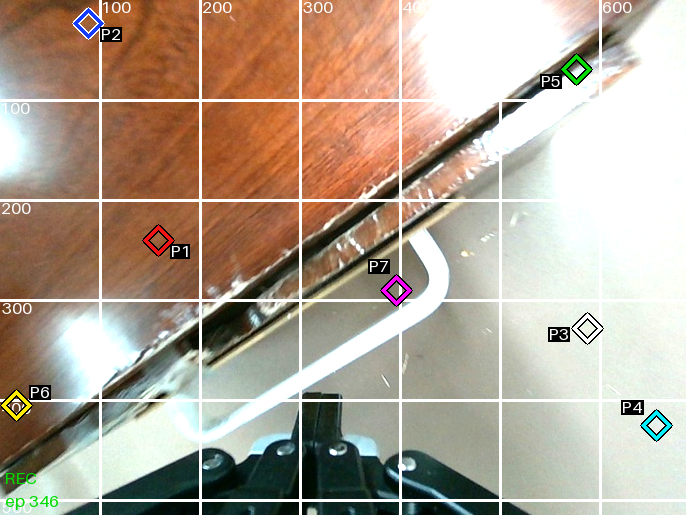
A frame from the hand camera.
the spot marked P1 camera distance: 152 mm
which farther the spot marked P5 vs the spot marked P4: The spot marked P4
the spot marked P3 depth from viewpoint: 301 mm
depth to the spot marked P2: 151 mm
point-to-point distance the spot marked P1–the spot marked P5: 146 mm
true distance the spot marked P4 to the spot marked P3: 82 mm
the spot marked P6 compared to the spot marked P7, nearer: The spot marked P6
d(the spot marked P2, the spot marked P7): 259 mm
